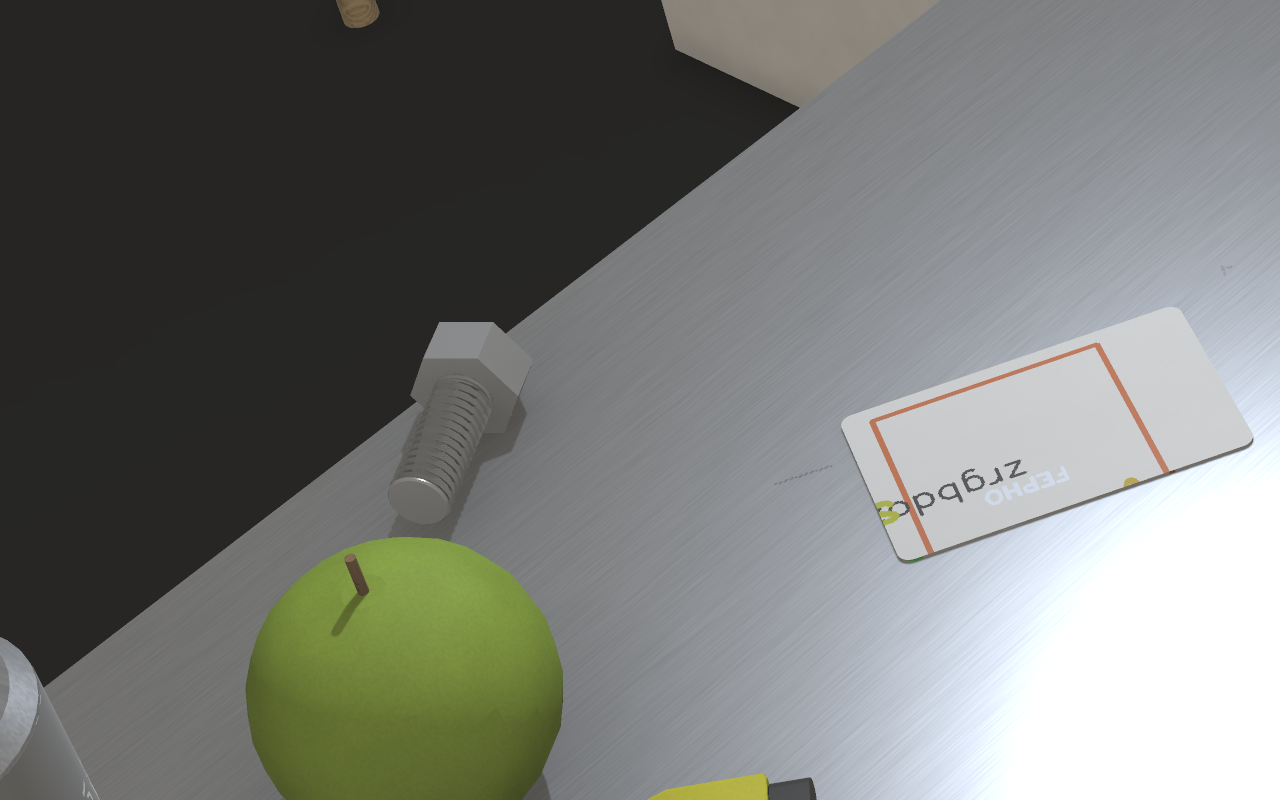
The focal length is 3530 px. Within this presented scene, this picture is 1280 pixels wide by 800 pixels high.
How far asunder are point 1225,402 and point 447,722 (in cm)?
20.5

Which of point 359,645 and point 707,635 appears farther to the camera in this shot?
point 707,635

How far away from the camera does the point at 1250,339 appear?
0.833m

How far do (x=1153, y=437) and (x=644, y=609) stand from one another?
0.124 meters

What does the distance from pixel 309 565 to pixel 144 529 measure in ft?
4.761

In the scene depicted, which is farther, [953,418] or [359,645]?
[953,418]

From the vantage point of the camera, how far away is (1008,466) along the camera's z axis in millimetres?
819

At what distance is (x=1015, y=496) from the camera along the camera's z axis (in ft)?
2.662

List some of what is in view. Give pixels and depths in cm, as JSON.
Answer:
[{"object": "card", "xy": [1043, 433], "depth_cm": 82.5}]

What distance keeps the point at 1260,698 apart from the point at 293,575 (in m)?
0.239

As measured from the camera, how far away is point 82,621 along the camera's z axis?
2.231 meters

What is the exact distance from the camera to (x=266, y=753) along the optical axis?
0.751 meters

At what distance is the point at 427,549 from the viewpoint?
757 mm

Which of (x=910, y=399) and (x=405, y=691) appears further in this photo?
(x=910, y=399)

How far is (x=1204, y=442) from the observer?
81.0cm

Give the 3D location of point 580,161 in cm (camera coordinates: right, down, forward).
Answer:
(-4.2, -16.6, 246.6)

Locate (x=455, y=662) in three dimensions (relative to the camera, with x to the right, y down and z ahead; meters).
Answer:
(-0.038, 0.055, 0.736)

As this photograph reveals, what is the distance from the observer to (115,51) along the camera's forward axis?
106.81 inches
